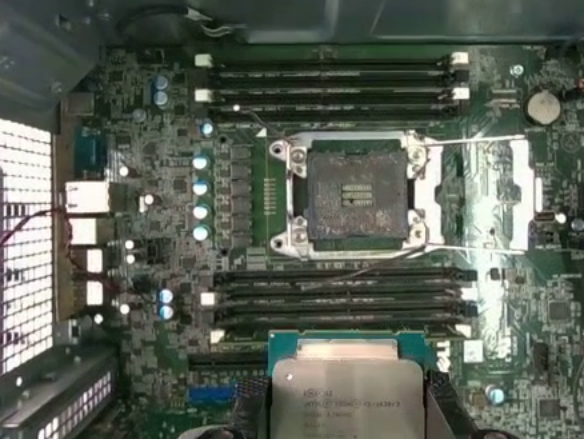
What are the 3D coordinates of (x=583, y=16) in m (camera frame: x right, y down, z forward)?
(0.156, -0.109, 0.269)

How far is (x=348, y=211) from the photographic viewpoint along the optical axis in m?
0.312

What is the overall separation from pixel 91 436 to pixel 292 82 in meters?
0.219

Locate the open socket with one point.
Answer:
(350, 196)

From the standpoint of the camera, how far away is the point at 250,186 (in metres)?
0.311

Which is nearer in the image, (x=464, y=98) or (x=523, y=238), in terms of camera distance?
(x=523, y=238)

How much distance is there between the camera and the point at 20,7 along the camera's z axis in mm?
193

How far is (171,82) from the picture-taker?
0.313 m

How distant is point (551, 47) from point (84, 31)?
0.866 ft

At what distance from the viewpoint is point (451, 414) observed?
130mm

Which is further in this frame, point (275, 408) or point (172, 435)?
point (172, 435)

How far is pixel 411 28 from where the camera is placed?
290 mm

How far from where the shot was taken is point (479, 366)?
0.317 meters

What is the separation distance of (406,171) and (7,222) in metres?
0.208

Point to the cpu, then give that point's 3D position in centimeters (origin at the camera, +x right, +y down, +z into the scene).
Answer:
(347, 408), at (1.6, 5.3, 15.0)

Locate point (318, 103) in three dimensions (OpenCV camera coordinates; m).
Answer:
(0.016, -0.069, 0.311)

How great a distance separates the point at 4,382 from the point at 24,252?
0.187 ft

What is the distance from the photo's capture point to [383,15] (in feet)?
0.880

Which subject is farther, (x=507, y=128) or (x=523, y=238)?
(x=507, y=128)
